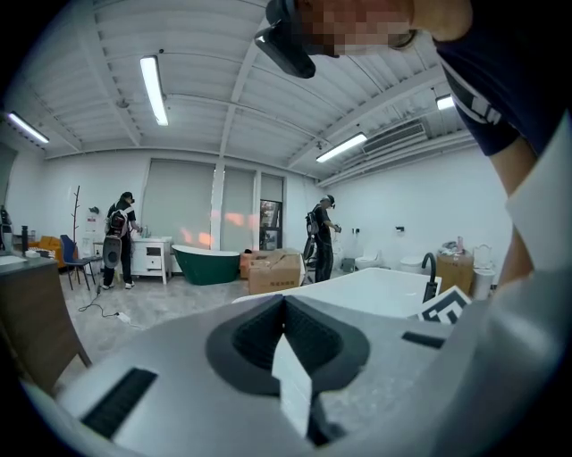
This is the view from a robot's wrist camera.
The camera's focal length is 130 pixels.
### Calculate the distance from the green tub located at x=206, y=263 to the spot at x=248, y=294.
Approx. 84.6 cm.

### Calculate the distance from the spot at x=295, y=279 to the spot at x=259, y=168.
Approx. 276.6 cm.

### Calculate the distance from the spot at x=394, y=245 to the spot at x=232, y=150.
Approx. 415.7 cm.

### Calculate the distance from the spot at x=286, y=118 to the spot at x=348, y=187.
Approx. 252.5 cm.

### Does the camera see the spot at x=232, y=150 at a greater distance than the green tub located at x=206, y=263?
Yes.

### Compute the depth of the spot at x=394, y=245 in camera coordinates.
Approx. 242.8 cm.

